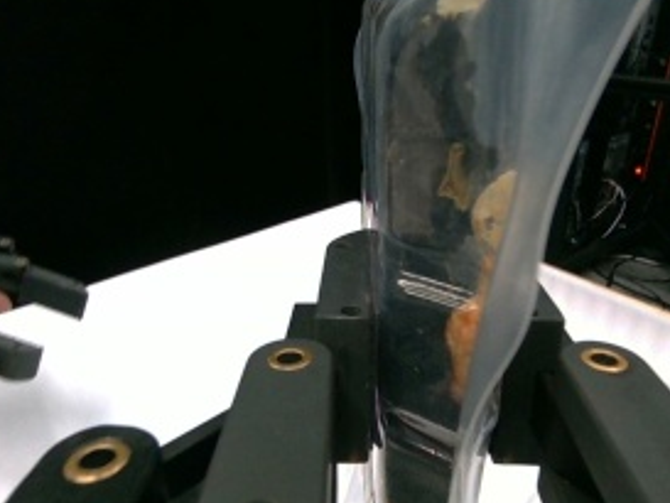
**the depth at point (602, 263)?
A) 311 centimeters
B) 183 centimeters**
B

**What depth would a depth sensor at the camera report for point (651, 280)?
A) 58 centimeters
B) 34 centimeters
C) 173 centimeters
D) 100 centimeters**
C

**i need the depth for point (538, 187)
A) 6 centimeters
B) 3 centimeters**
A

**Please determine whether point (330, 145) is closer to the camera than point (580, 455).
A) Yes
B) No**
B

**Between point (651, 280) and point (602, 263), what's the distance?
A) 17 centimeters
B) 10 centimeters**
A

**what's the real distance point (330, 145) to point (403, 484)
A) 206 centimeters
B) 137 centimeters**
B

